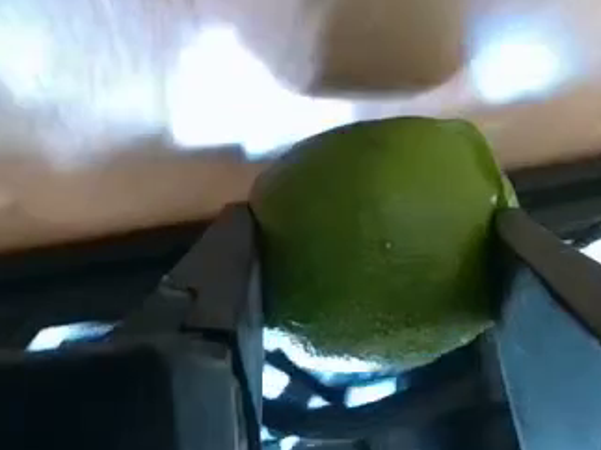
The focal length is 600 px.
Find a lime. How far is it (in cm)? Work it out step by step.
Location: (378, 198)
Endpoints: (372, 121), (405, 366)
Size in the image = sqrt((405 - 372)**2 + (366 - 121)**2) = 247 px
True size ~ 4.0 cm
Distance = focal length * true size / size in the image = 600 * 4.0 / 247 = 9.7 cm
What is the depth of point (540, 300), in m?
0.08
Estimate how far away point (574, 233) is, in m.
0.17
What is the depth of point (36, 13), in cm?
7.1
